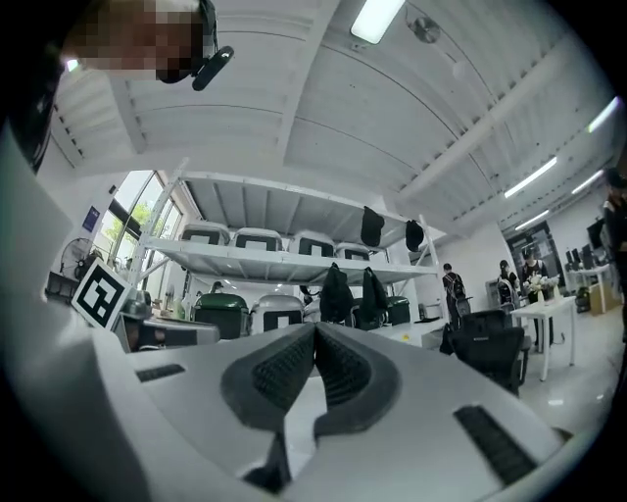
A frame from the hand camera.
Query: Find the long white shelf rack and give the pixel. Format: JSON
Result: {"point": [285, 256]}
Query: Does the point at <311, 259> appear deeper in the image than the point at <388, 250>? Format: JSON
Result: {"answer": false}
